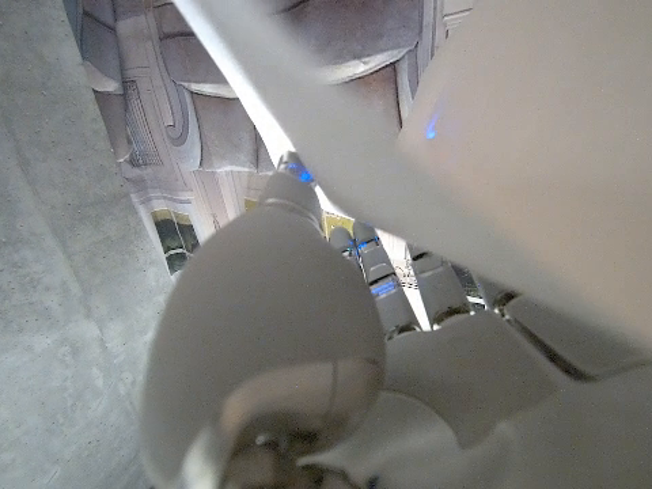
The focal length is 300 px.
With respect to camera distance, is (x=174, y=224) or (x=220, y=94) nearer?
(x=220, y=94)

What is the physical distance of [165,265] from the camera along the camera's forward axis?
1065 mm

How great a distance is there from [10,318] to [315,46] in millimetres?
919

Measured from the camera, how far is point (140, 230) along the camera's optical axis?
3.409ft

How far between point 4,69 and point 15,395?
707 mm

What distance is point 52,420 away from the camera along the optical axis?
0.925m

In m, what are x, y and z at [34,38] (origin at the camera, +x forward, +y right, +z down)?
(0.765, -0.638, -0.418)

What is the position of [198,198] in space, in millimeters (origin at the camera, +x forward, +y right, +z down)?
(881, -341, -113)

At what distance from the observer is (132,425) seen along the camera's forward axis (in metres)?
1.147

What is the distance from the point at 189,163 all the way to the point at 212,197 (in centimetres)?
9.3

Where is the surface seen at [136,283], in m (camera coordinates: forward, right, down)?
(1.054, -0.604, 0.118)

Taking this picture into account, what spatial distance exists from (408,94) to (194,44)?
1.595ft

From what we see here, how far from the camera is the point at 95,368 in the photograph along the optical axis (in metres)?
1.001

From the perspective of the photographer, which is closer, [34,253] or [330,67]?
[330,67]

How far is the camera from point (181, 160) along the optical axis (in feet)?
2.761

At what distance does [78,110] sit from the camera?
84.8cm

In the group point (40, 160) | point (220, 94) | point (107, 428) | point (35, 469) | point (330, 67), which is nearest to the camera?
point (330, 67)

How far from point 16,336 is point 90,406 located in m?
0.312

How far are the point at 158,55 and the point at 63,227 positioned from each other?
1.575 ft

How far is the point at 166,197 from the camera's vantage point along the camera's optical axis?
3.033 ft

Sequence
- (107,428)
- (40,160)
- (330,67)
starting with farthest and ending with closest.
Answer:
(107,428)
(40,160)
(330,67)

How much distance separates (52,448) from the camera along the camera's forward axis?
3.078ft

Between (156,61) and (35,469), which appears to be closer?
(156,61)
